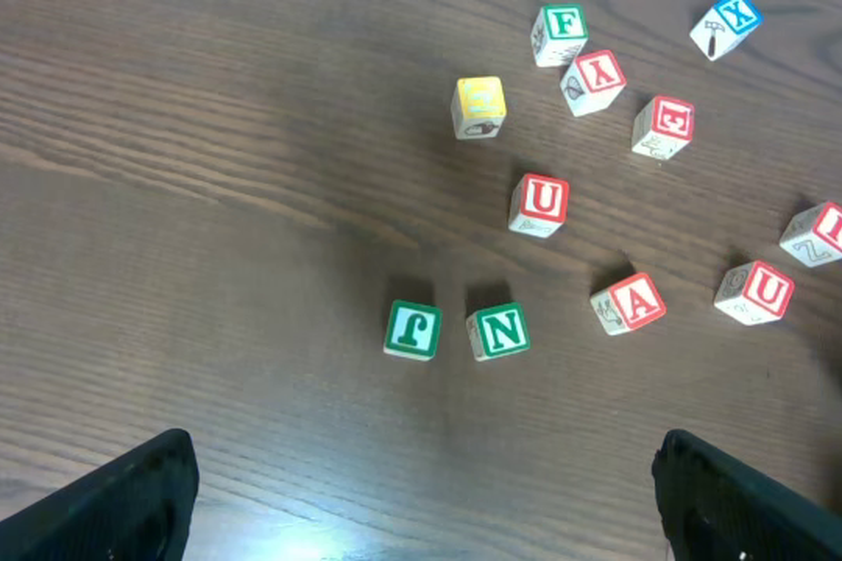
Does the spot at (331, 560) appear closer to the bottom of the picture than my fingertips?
yes

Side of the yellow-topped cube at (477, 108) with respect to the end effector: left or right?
right

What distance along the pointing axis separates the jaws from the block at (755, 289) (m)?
around 0.23 m

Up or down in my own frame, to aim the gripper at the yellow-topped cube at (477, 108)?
up

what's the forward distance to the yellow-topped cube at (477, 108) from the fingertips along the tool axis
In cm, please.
around 29 cm

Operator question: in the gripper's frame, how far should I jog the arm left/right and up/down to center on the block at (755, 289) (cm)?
22 cm right / 8 cm down

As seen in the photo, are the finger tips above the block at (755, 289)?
no

